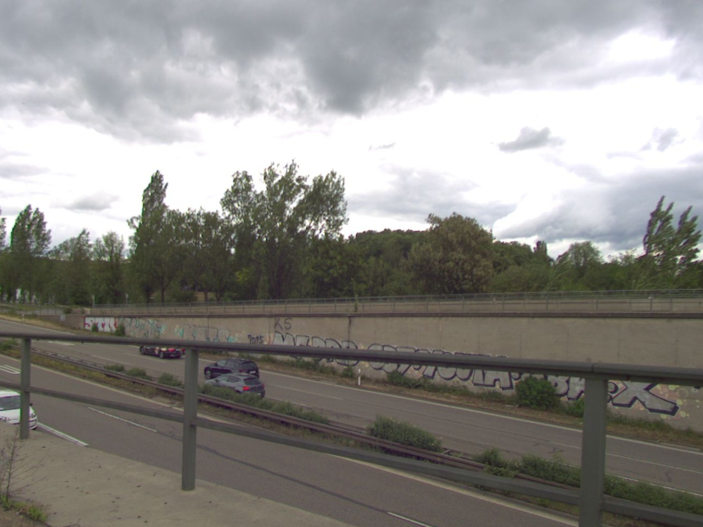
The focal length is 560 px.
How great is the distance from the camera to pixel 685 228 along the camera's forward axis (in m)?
45.3

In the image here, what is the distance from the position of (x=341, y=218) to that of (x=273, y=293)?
497 inches

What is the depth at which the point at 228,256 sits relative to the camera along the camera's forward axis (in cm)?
7488

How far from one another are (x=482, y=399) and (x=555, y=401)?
4170 mm

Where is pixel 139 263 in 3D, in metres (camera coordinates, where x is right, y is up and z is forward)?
(-28.45, 0.09, 72.94)

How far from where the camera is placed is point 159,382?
1210 inches

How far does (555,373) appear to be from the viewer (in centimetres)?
3291

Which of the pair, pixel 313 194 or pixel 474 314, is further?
pixel 313 194

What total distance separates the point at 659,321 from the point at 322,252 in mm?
31072

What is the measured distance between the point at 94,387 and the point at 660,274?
41.6m

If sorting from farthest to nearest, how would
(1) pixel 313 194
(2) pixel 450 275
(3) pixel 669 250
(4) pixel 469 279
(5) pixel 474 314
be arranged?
(1) pixel 313 194, (2) pixel 450 275, (4) pixel 469 279, (3) pixel 669 250, (5) pixel 474 314

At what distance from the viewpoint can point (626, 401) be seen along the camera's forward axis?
30.8 meters

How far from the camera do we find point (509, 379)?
113ft

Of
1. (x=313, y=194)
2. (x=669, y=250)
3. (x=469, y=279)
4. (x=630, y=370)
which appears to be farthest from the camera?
(x=313, y=194)

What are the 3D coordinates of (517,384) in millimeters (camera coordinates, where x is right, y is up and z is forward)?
(9594, -6878, 34013)

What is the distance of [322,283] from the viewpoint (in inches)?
2110

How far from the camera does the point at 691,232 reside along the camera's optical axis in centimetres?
4556

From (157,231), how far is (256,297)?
15489 millimetres

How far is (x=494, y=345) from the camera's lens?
35.0m

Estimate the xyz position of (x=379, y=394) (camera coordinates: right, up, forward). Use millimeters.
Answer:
(1736, -8136, 36133)

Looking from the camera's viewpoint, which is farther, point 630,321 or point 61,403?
point 630,321

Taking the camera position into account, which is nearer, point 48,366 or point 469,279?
point 48,366

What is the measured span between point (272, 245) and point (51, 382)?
3262 cm
